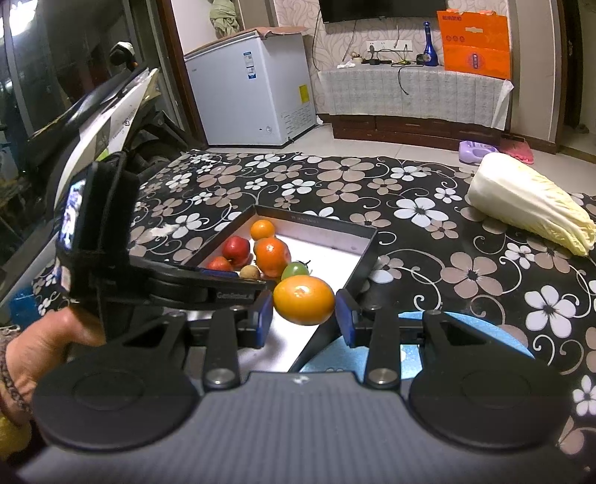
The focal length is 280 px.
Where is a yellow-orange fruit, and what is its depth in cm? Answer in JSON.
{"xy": [304, 300], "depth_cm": 14.4}
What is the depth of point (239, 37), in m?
1.468
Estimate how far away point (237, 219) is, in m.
0.345
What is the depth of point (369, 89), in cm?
153.6
